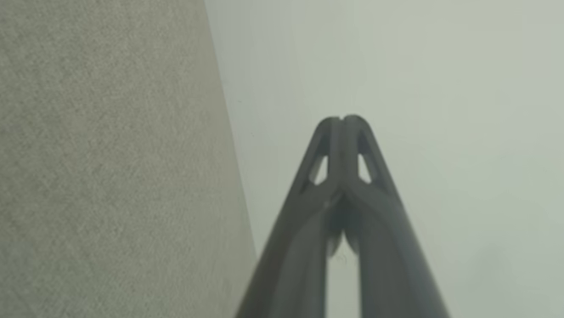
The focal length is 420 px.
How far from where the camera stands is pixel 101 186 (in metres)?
0.230

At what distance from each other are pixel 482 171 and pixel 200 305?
55.2 centimetres

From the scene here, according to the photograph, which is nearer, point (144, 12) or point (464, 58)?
point (144, 12)

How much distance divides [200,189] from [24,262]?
0.541 feet

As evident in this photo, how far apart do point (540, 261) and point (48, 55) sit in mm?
957

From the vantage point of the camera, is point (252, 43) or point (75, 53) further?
point (252, 43)

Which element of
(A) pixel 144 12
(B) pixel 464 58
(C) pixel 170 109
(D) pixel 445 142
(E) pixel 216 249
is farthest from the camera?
(D) pixel 445 142

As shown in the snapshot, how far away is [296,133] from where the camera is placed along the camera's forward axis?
0.710 m

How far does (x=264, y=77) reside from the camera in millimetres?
649

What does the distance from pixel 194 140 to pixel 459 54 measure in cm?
42.7

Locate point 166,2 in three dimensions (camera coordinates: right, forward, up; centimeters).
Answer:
(-7.6, 28.0, 10.3)

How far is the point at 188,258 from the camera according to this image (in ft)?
1.102

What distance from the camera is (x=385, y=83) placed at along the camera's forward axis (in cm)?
62.3

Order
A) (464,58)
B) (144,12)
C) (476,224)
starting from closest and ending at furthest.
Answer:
(144,12), (464,58), (476,224)

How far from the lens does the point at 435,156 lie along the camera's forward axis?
0.701 meters

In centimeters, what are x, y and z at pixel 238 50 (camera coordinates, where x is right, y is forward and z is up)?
(-6.6, 62.4, 16.2)

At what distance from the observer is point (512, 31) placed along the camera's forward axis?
1.754ft

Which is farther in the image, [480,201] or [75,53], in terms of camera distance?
[480,201]

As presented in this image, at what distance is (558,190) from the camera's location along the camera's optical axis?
27.95 inches

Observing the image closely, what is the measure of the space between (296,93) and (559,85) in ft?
1.370

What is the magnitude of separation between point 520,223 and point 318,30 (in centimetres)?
55.8

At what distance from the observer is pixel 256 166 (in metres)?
0.776

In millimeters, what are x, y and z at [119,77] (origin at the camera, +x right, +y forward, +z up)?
(-86, 234, 44)
